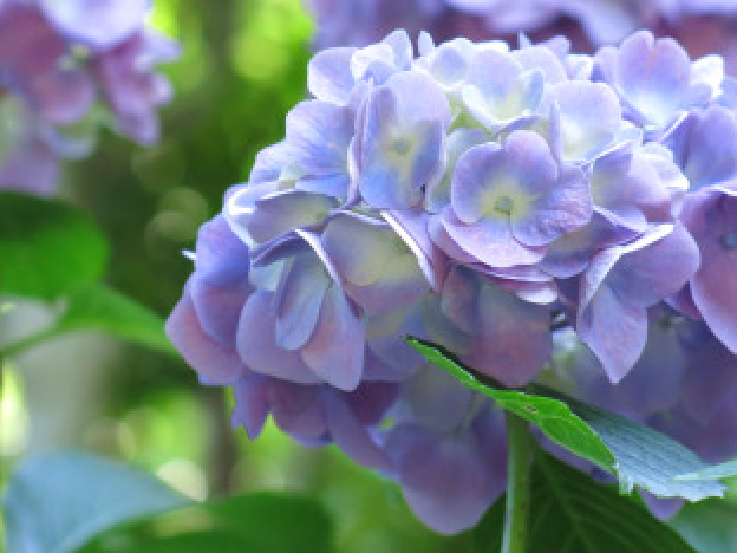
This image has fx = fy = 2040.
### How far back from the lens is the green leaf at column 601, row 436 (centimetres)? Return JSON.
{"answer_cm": 40}

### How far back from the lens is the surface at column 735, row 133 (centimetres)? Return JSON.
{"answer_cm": 42}

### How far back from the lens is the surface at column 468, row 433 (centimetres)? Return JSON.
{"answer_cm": 45}

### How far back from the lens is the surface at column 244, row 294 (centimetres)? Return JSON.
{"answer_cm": 43}

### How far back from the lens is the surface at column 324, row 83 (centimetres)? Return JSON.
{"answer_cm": 43}

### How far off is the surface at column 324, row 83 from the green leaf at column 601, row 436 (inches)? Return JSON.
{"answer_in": 4}

